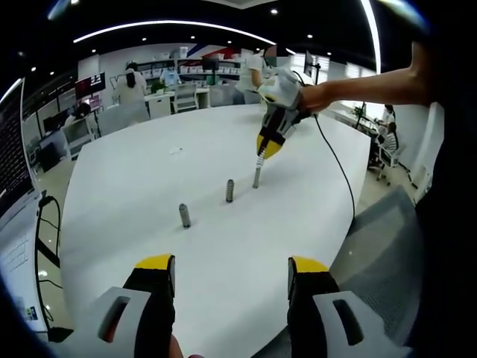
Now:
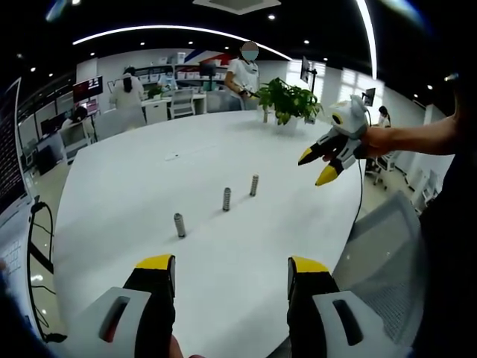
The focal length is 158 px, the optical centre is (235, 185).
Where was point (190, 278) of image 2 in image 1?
[194, 267]
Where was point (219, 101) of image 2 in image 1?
[223, 94]
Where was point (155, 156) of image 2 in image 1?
[159, 150]
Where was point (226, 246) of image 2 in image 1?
[229, 236]
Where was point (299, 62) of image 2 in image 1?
[303, 56]
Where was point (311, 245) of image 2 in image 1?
[312, 236]
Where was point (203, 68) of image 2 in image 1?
[205, 63]
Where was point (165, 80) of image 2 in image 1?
[167, 74]
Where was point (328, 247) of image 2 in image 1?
[328, 239]
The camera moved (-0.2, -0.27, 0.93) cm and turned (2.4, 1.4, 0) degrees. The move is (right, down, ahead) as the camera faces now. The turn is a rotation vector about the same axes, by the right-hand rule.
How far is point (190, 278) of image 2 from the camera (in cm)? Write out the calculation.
In image 1: (194, 267)
Lens distortion: too large to triangulate
Depth by eye ≈ 21.3 cm
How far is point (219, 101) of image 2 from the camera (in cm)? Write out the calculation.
In image 1: (223, 94)
Lens distortion: too large to triangulate
Depth by eye ≈ 268.0 cm
